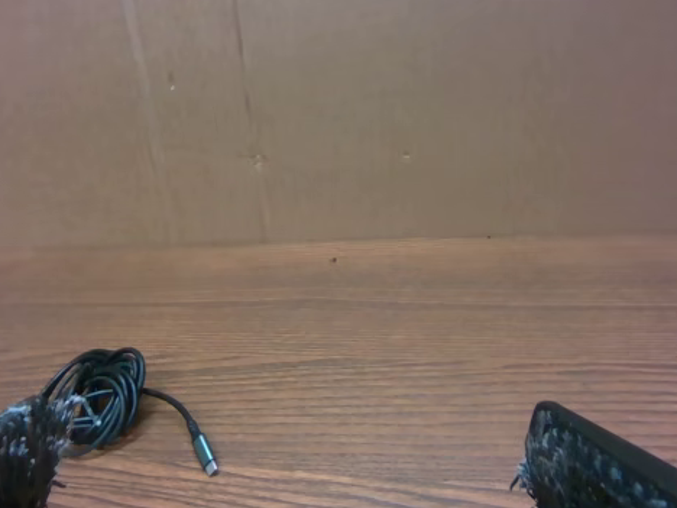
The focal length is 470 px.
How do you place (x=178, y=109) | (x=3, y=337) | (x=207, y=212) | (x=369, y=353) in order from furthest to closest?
(x=207, y=212) → (x=178, y=109) → (x=3, y=337) → (x=369, y=353)

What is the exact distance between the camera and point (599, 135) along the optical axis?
556 millimetres

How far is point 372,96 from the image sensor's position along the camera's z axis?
1.845ft

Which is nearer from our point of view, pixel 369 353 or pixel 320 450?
pixel 320 450

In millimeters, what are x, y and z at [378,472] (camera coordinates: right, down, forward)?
(25, 140, 304)

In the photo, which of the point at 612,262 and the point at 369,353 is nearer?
the point at 369,353

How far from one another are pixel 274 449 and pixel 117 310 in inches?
11.39

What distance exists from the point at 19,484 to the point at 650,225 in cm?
67.6

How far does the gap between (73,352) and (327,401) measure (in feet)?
0.880

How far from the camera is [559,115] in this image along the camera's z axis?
0.551 m

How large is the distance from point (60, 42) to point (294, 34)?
30.7 centimetres

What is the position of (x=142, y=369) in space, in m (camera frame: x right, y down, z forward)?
(-0.155, 0.092, 0.360)

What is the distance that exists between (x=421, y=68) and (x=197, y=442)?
1.490 ft

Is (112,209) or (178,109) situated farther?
(112,209)

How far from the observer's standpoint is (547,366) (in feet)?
1.267

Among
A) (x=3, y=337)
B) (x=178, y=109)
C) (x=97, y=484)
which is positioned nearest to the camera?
(x=97, y=484)

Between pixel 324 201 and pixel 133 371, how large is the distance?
340 millimetres

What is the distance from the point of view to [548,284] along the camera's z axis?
500 millimetres

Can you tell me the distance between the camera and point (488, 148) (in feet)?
1.884

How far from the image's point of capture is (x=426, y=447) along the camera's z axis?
1.051ft

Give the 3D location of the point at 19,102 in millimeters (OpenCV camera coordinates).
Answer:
(-439, -210, 607)

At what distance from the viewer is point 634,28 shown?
51.0 centimetres

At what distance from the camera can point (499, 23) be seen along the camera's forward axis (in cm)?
51.9
